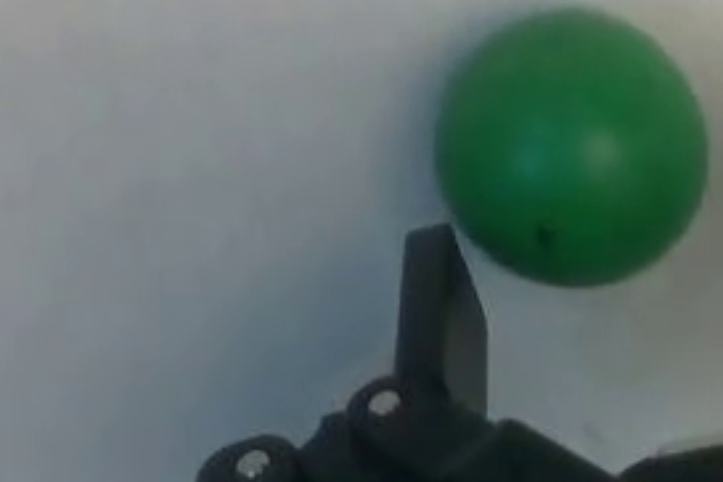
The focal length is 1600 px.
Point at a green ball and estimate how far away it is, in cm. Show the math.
Position in the image: (573, 131)
Opposite edges: (474, 52), (669, 247)
Span in pixels = sqrt((669 - 474)^2 + (247 - 52)^2) = 276 px
True span ≈ 4.3 cm
Depth = focal length * true span / span in pixels = 1600 * 4.3 / 276 = 24.9 cm
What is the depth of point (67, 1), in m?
0.26
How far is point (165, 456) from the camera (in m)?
0.33
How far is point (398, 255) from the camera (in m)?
0.29
